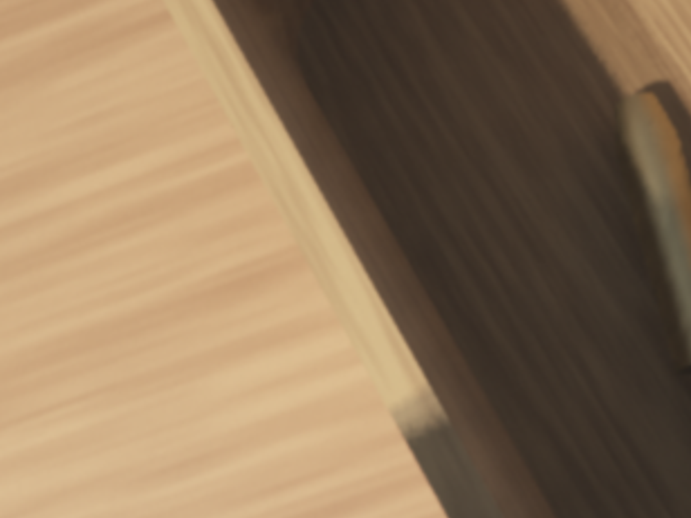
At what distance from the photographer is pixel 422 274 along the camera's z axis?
0.670ft

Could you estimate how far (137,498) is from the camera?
0.21m

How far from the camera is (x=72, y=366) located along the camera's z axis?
0.22 metres

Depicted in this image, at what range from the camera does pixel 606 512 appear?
0.617ft

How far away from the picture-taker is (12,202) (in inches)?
9.08

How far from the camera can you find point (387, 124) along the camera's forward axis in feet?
0.70

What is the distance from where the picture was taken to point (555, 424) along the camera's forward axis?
7.60 inches
